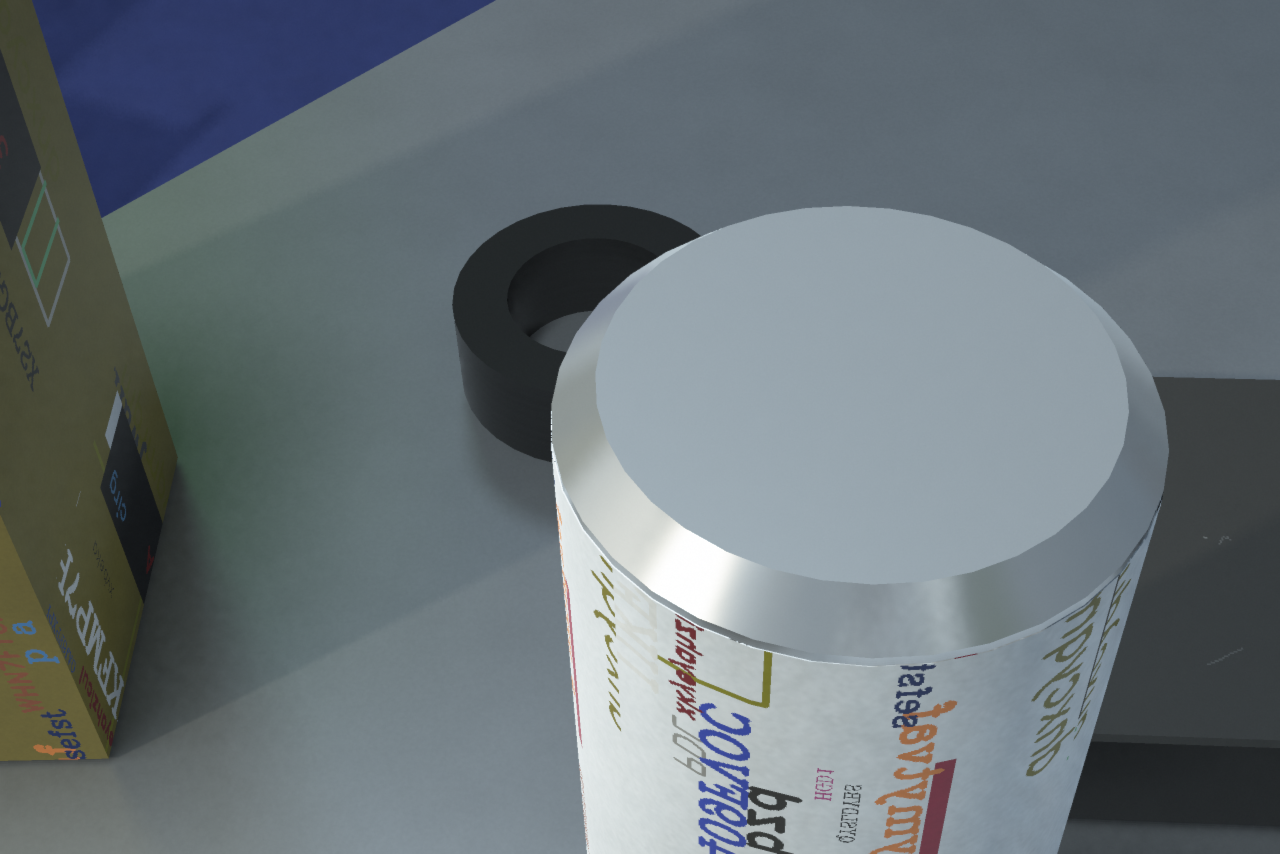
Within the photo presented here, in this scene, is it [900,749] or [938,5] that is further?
[938,5]

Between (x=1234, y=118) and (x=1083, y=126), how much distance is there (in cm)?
3.4

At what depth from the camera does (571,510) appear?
0.147m

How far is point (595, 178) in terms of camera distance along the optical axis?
0.381 meters

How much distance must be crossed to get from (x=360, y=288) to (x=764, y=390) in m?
0.222

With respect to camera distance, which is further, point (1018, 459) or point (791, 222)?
point (791, 222)

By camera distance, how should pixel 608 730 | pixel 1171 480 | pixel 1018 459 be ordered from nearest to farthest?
pixel 1018 459 → pixel 608 730 → pixel 1171 480

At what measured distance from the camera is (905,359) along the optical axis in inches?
5.93

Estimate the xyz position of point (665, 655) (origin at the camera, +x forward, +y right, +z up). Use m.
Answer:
(0.144, 0.002, -0.019)

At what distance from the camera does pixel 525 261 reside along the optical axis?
334 millimetres

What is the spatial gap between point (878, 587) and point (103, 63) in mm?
1689

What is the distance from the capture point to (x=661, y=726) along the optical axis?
0.152 m

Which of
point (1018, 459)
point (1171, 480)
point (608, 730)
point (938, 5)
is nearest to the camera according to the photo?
point (1018, 459)

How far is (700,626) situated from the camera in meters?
0.138

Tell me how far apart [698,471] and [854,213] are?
35 millimetres

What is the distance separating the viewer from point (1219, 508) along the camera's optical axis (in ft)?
0.929

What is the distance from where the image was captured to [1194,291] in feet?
1.154

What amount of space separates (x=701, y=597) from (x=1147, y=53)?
12.20 inches

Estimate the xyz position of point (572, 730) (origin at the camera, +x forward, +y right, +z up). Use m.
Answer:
(0.284, -0.011, -0.049)

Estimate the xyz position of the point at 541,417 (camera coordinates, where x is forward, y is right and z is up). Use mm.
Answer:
(316, -18, 2)

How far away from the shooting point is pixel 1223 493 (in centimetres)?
28.5

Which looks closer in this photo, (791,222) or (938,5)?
(791,222)

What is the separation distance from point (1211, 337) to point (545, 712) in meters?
0.153
